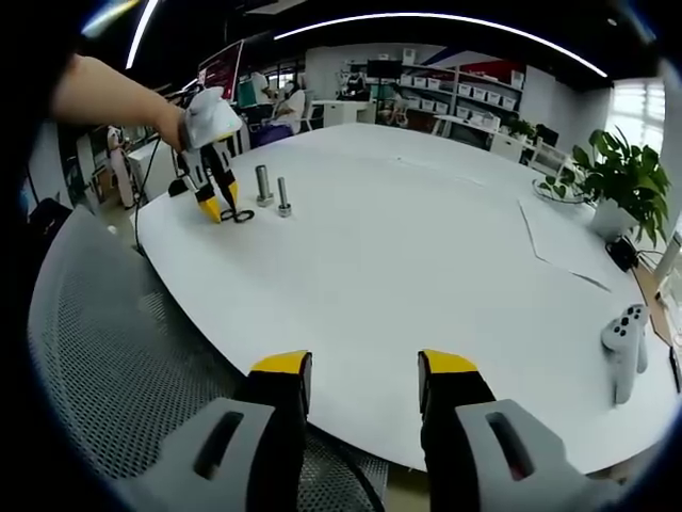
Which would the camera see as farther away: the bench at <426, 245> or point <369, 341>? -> The bench at <426, 245> is the farther one.
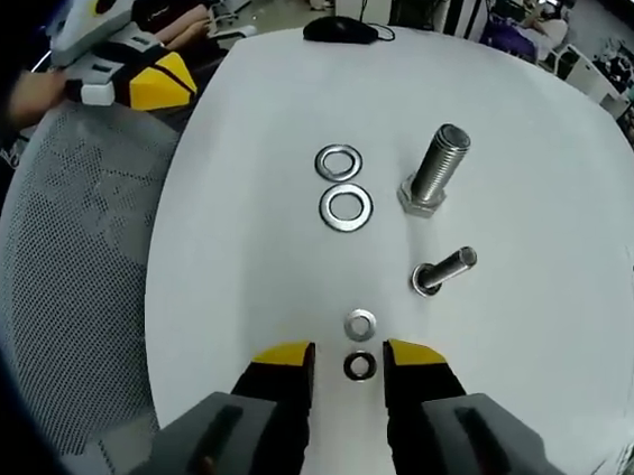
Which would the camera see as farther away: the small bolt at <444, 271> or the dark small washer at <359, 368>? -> The dark small washer is the farther one.
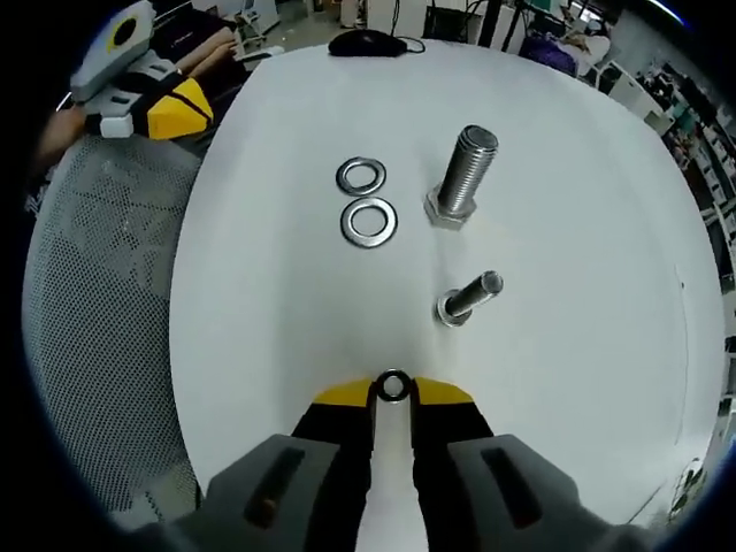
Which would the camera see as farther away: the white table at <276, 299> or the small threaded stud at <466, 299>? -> The white table is the farther one.
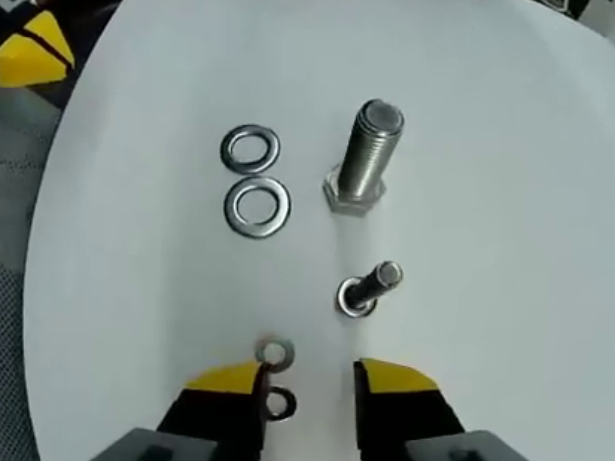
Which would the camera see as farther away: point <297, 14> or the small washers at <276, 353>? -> Point <297, 14> is the farther one.
